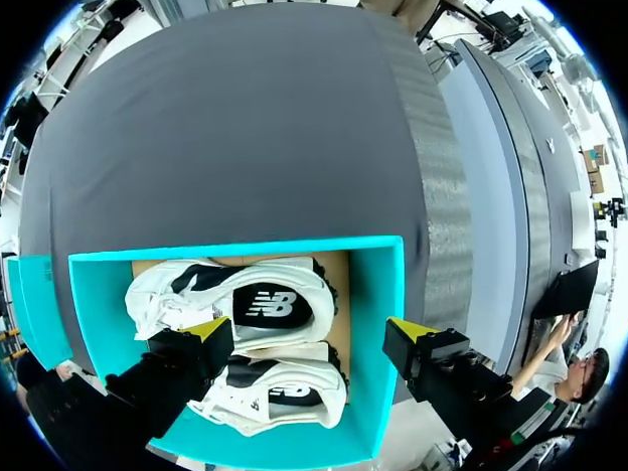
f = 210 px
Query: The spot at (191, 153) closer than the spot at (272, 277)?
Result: No
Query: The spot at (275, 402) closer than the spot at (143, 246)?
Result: Yes
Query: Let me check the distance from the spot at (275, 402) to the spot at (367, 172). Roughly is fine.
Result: Approximately 14 inches
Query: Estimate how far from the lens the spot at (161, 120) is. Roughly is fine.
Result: Approximately 11 inches
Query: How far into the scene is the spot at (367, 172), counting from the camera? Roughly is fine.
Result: Approximately 12 inches
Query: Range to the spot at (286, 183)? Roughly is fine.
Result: Approximately 11 inches
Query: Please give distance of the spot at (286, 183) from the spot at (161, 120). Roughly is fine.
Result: Approximately 11 inches
